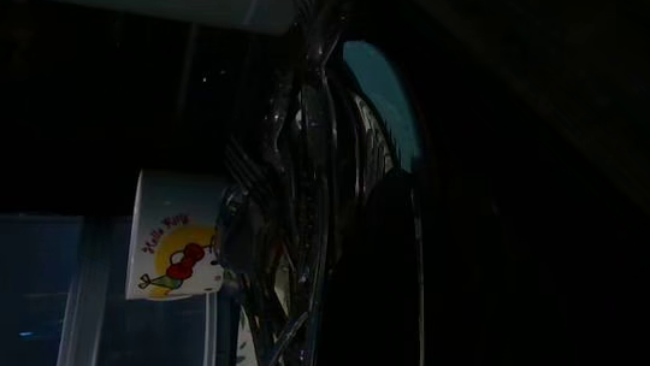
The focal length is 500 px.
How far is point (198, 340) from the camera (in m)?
0.38
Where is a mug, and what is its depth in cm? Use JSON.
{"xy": [172, 257], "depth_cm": 31.0}
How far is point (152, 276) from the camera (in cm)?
30.9
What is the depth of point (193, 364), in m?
0.38
